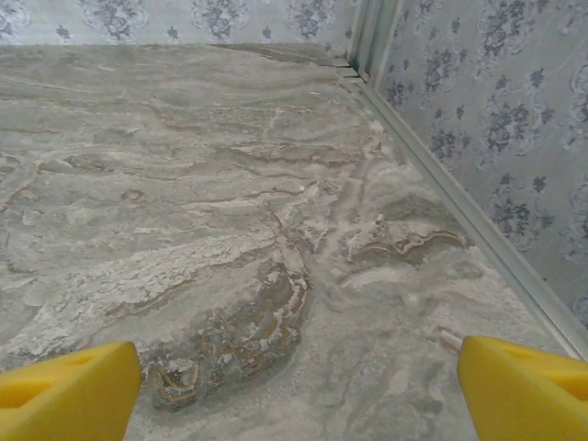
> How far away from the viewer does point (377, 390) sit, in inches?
I'd estimate 7.1 inches.
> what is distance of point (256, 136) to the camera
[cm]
Point (256, 136) sits about 32.1 centimeters away.
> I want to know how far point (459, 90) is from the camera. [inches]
14.2 inches, roughly.
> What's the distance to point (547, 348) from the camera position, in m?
Close to 0.208 meters.
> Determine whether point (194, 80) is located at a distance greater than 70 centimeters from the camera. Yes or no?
No.
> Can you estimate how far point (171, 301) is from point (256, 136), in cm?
Roughly 17.4 centimeters.
